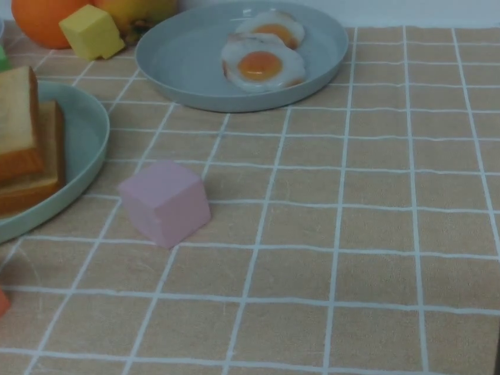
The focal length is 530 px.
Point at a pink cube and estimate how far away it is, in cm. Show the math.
Location: (166, 202)
Edges: (144, 167), (189, 235)
Apparent size = √((189 − 144)² + (235 − 167)²) = 82 px
True size ≈ 4.8 cm
Distance = focal length × true size / apparent size = 530 × 4.8 / 82 = 31.0 cm
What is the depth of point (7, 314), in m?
0.286
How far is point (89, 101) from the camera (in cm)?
41.0
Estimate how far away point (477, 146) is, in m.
0.388
